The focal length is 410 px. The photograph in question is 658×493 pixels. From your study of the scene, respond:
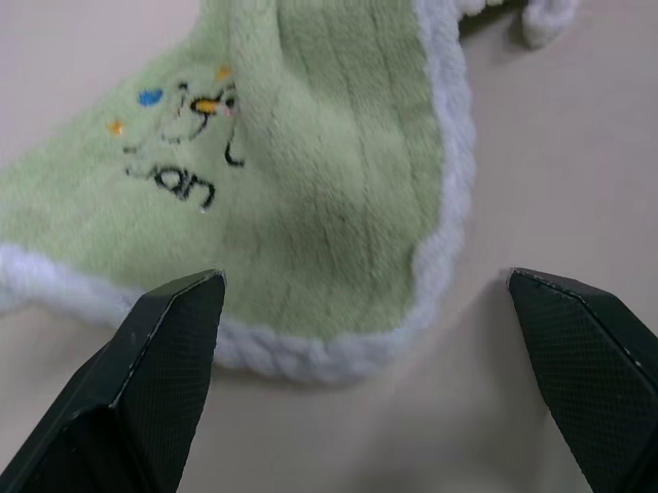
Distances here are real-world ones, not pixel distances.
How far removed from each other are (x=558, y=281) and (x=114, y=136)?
153 mm

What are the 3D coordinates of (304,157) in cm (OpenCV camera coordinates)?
(-0.6, -2.2, 9.9)

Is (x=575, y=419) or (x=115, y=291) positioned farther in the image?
(x=115, y=291)

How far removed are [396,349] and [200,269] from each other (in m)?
0.055

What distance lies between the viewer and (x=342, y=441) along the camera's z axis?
0.091 meters

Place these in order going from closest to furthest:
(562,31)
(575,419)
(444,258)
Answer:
(575,419) → (444,258) → (562,31)

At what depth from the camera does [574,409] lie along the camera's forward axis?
0.242ft

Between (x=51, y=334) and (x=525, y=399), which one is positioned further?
(x=51, y=334)

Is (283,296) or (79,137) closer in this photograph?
(283,296)

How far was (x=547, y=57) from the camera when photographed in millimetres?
126

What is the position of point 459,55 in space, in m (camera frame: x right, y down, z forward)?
(0.033, -0.050, 0.104)

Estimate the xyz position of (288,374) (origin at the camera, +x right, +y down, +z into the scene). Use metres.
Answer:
(-0.010, 0.030, 0.097)

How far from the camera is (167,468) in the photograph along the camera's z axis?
0.066 meters

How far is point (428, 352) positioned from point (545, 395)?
2.6cm

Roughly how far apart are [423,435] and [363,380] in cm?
1.8

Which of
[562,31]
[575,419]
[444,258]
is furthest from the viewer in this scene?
[562,31]

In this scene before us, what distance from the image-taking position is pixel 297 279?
10.2 cm

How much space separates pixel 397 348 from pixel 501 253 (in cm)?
3.6

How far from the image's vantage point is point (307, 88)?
0.105 metres

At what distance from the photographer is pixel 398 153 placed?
0.327 feet

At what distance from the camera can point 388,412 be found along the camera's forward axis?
0.303 ft

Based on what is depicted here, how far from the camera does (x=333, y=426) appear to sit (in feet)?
0.303

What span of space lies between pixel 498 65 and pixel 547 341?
9.0cm
